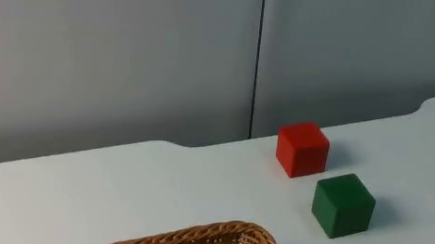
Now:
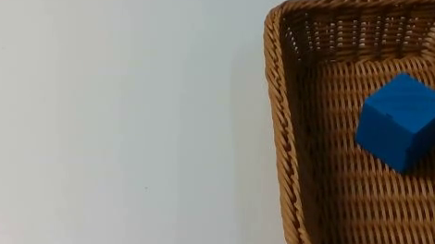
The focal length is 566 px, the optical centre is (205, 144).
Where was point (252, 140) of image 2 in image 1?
out of view
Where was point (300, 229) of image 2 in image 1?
out of view
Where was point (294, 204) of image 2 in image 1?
out of view
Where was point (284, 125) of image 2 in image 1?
out of view
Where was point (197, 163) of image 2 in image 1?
out of view
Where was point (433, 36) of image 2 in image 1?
out of view
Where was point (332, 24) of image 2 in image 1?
out of view
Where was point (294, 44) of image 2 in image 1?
out of view
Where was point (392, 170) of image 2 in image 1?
out of view
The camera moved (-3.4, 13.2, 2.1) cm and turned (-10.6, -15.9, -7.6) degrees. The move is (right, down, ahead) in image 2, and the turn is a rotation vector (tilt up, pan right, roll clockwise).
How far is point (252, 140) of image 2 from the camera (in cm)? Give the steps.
Same point in image 1: out of view, so can't triangulate
Depth by eye ≈ 52.8 cm
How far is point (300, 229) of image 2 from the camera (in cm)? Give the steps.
Same point in image 1: out of view, so can't triangulate
Depth by eye ≈ 38.7 cm
